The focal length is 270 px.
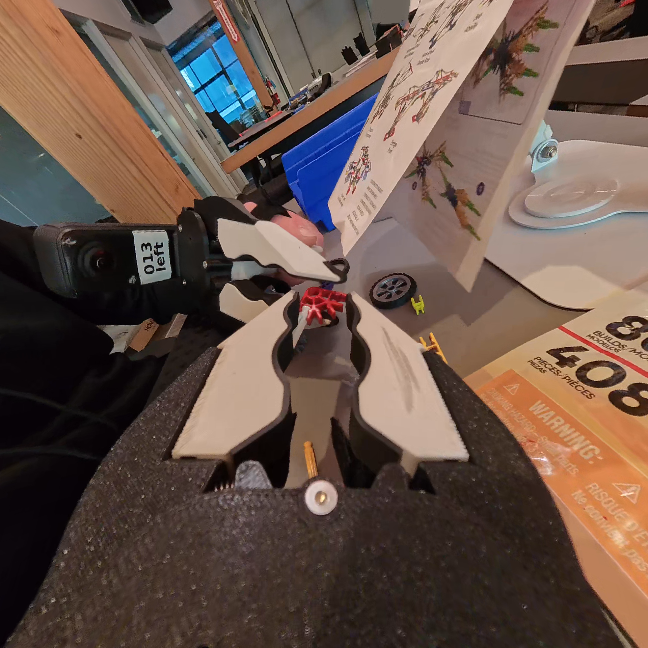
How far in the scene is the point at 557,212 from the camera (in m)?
0.233

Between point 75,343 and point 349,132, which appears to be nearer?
point 75,343

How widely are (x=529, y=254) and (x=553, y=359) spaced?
110mm

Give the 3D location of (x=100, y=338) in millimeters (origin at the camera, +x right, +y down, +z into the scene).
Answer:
(-281, 18, 341)

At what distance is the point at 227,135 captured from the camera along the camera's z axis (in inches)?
94.17

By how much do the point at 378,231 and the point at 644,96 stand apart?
12.54 inches

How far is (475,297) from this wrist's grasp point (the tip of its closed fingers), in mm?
144

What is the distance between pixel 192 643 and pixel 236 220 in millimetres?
181

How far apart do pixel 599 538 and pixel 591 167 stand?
0.316 meters

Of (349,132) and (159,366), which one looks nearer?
(159,366)

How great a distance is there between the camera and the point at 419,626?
3.8 cm

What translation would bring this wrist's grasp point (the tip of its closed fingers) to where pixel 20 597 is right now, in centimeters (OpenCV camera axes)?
(-23.0, 22.1, 5.3)

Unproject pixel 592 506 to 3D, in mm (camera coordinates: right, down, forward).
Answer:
(109, 74, 110)

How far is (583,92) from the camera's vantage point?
37.2 centimetres

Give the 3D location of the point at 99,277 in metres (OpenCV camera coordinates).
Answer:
(-0.146, -0.030, 0.177)

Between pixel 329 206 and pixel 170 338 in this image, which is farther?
pixel 170 338

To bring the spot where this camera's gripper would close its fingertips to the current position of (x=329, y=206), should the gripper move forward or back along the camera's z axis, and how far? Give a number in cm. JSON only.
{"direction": "forward", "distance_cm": 7.5}

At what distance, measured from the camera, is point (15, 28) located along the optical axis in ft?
1.682

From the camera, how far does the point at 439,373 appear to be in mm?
85

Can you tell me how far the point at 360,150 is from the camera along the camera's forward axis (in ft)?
0.682

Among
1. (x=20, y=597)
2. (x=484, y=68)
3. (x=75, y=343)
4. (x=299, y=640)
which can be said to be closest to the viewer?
(x=299, y=640)

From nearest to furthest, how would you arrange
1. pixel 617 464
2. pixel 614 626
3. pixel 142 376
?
pixel 614 626 → pixel 617 464 → pixel 142 376

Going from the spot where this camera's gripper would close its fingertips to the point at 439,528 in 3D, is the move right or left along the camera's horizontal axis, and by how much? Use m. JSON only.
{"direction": "right", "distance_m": 0.020}

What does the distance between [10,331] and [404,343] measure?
1.152 ft

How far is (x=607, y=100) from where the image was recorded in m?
0.333

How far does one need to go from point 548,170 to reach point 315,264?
30.5 centimetres

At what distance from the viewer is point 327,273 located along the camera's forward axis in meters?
0.147
